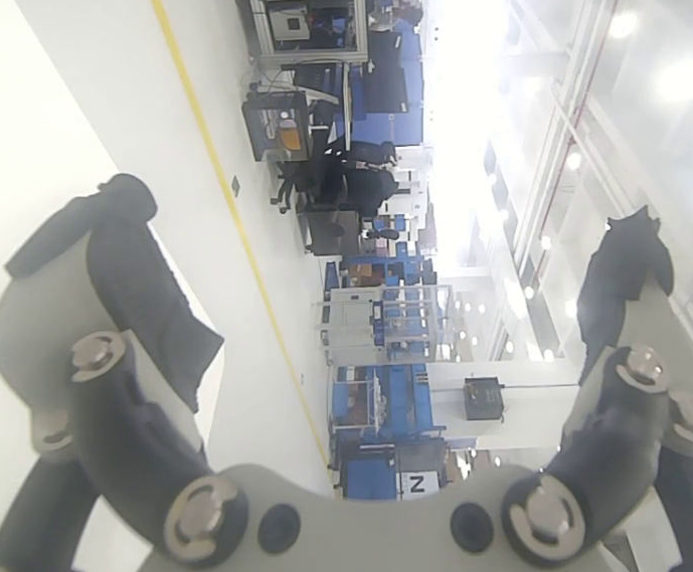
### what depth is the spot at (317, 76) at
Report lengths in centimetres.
About 326.3 cm.

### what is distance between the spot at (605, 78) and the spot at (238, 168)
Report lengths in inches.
It comes to 202.7 in.

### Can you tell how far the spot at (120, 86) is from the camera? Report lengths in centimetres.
The spot at (120, 86) sits about 166.3 cm away.

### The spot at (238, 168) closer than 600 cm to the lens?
yep

